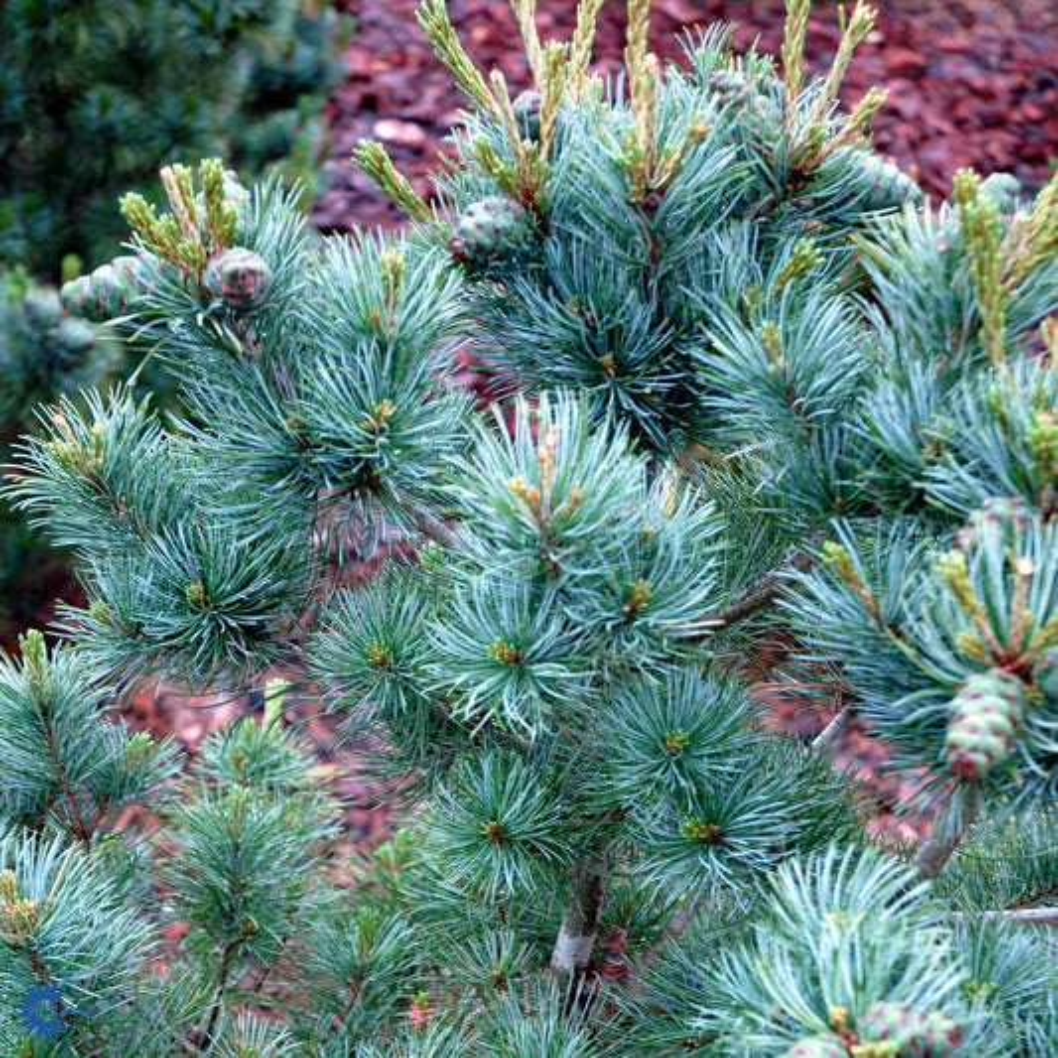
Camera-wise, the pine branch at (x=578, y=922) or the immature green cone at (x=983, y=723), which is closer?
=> the immature green cone
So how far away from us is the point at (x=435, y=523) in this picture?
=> 1087 mm
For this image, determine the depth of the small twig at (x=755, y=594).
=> 1115 mm
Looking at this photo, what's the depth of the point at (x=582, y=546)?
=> 946 mm
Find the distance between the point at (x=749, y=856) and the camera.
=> 1042 mm
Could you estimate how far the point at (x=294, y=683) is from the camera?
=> 1162 mm
